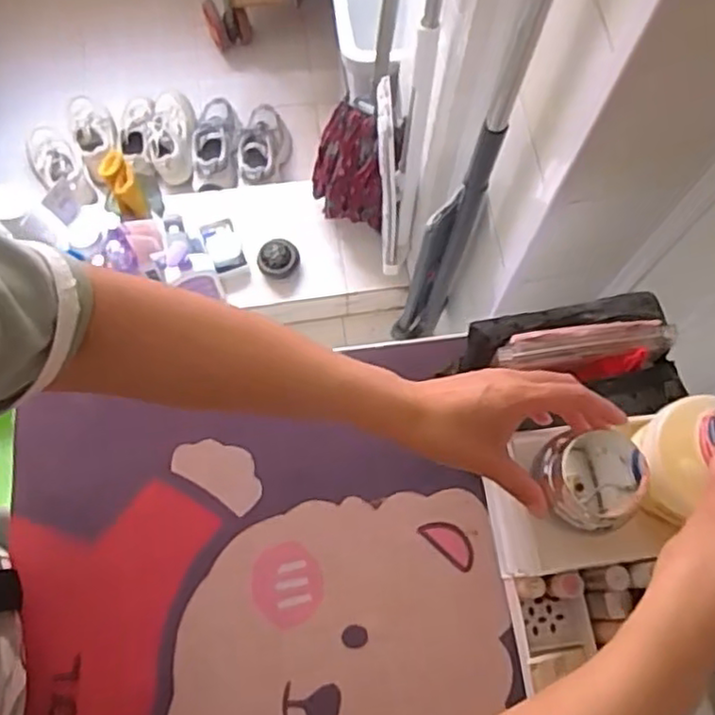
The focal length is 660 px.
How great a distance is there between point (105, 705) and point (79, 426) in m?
0.215

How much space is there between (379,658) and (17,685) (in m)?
0.264

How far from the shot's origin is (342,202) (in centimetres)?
127.4

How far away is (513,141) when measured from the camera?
33.48 inches

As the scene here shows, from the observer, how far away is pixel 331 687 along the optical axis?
0.507 m

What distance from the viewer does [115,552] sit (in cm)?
53.4

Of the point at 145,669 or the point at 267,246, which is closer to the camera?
the point at 145,669

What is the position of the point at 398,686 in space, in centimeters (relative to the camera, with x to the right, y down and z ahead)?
(3.2, 25.3, 50.8)

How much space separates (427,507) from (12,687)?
1.096ft

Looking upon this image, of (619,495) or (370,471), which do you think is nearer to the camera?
(619,495)

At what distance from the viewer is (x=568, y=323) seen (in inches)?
19.99

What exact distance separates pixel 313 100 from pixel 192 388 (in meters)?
1.321

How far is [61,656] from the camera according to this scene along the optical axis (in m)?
0.498

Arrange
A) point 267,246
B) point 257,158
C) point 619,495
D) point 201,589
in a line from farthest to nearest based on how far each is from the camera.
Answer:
point 257,158
point 267,246
point 201,589
point 619,495

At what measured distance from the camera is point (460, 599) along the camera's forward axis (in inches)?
20.96

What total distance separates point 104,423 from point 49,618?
155mm

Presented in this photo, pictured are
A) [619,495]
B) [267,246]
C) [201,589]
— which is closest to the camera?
[619,495]

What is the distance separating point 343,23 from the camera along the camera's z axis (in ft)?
3.863

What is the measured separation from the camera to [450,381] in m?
0.439

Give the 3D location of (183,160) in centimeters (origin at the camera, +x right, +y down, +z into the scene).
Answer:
(-37.8, -42.8, 143.5)

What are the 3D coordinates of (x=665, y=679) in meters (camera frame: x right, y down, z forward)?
(0.133, 0.139, 0.285)

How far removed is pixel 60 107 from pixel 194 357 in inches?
53.29

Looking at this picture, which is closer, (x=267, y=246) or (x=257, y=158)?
(x=267, y=246)
